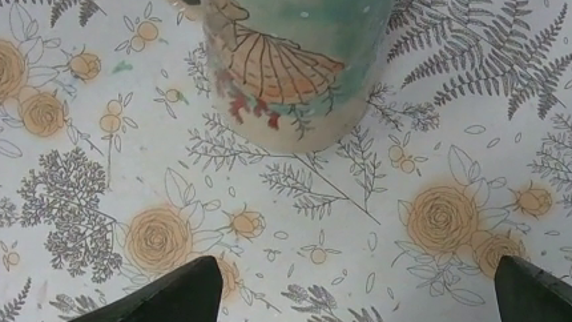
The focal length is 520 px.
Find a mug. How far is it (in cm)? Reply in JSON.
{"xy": [294, 44], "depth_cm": 19.4}
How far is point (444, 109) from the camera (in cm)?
31.4
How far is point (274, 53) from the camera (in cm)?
20.2
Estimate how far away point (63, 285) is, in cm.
31.6
